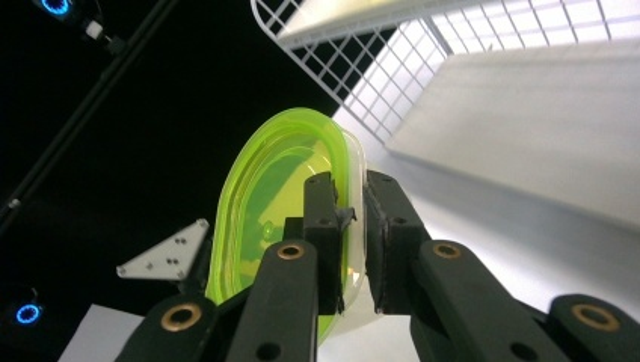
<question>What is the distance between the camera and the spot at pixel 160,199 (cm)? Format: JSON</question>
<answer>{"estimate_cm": 115.6}</answer>
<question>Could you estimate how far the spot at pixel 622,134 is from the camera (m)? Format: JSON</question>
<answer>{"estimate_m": 0.229}</answer>
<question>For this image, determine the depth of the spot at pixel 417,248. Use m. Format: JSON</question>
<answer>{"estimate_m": 0.077}</answer>
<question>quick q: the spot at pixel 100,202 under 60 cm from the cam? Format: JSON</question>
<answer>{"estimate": false}</answer>
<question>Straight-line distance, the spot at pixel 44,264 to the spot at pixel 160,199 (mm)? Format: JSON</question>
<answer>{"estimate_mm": 410}</answer>
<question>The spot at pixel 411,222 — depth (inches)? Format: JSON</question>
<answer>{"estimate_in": 3.1}</answer>
